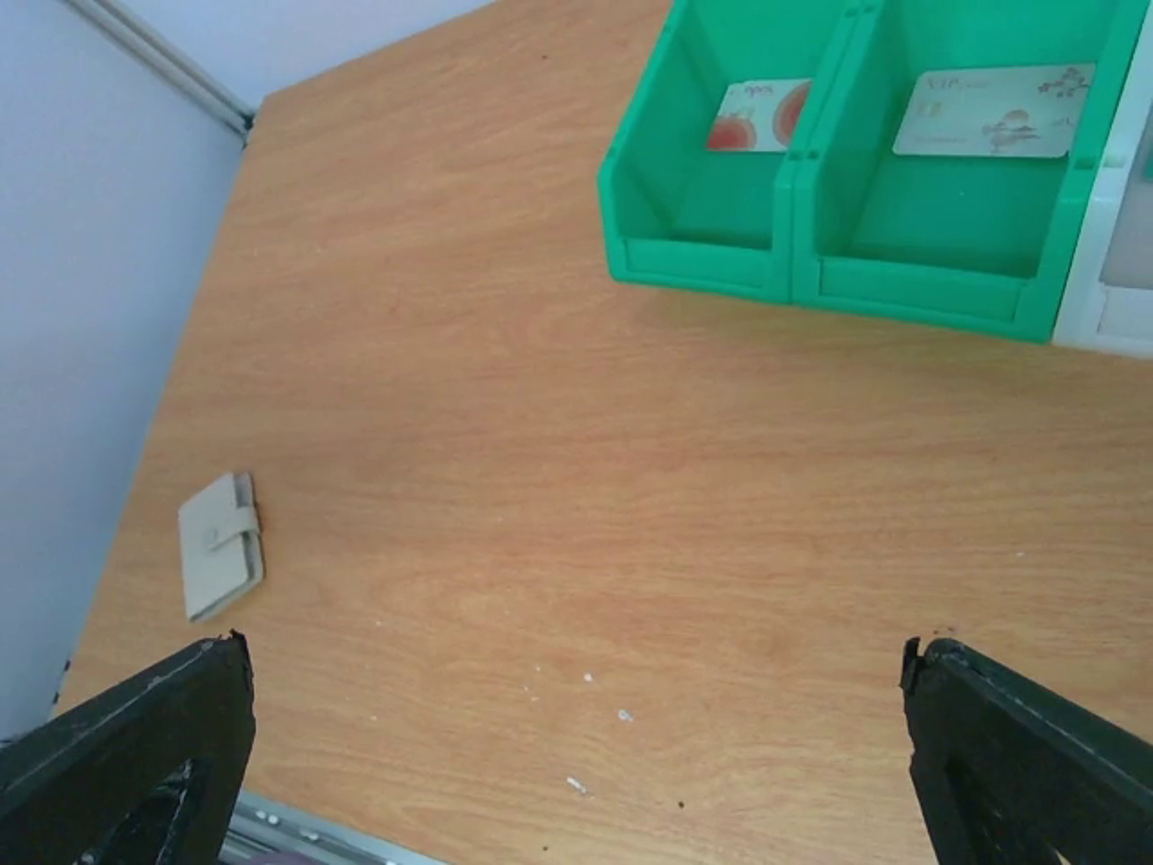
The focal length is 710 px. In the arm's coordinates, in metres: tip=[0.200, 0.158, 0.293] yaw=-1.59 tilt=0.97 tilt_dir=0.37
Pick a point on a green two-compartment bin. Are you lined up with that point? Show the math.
Green two-compartment bin: at (835, 224)
Going straight down, the gripper lands at: (880, 722)
Error right in the picture ≈ 0.022 m (measured parallel to the ground, though from here the point appears left of the landing spot)
Error up in the picture ≈ 0.244 m
Picture right, in the arm's axes = (cos(yaw), sin(yaw)) = (cos(-1.59), sin(-1.59)) = (-0.019, -1.000)
Picture up, in the arm's axes = (-sin(yaw), cos(yaw)) = (1.000, -0.019)
Move = error right × picture right + error up × picture up = 0.022 × (-0.019, -1.000) + 0.244 × (1.000, -0.019) = (0.244, -0.027) m
Target = tip + move = (0.200, 0.158) + (0.244, -0.027) = (0.444, 0.131) m
Distance to move = √(0.244² + (-0.027)²) = 0.245 m
Lined up (within 0.02 m)? 0.245 ≥ 0.02, so no
